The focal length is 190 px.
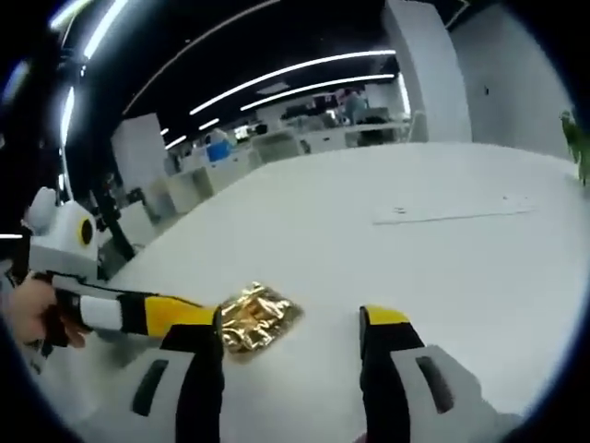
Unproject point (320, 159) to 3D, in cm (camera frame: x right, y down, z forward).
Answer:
(9.6, -21.4, 63.4)

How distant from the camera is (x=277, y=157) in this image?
1683 mm

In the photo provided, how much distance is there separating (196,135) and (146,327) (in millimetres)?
5339

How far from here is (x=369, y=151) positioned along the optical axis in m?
0.582

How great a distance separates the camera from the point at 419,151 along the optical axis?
46.7 centimetres

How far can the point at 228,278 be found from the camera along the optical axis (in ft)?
0.632

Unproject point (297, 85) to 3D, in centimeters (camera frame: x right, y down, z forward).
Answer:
(12.4, -320.9, 376.4)

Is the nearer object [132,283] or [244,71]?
[132,283]

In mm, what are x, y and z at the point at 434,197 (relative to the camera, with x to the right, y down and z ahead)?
(205, -37, 225)

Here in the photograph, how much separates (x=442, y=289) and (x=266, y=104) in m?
5.277

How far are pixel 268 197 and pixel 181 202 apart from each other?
3290 millimetres

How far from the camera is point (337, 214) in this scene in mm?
255

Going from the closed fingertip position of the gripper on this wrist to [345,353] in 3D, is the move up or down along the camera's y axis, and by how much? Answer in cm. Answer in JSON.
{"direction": "down", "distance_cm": 2.4}

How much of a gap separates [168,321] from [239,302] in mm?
65

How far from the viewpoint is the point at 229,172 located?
93.94 inches

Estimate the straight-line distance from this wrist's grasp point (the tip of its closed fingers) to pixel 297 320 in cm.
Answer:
1.7

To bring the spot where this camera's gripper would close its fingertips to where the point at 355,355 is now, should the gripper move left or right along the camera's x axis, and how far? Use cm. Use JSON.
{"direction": "right", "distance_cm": 2.6}

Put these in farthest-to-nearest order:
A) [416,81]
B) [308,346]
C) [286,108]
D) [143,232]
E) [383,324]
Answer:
[286,108] → [416,81] → [143,232] → [308,346] → [383,324]

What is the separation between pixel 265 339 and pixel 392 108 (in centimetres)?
557.0

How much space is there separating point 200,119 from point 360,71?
13.546 feet

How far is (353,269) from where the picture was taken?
0.524ft

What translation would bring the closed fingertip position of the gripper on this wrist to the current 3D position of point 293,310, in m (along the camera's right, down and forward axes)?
(-0.010, 0.010, 0.007)

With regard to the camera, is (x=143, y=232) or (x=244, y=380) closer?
(x=244, y=380)

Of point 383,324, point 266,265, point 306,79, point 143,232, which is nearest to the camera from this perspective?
point 383,324

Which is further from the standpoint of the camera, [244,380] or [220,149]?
[220,149]

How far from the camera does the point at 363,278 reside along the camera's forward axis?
0.147m

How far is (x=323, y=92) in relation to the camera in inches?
153.24
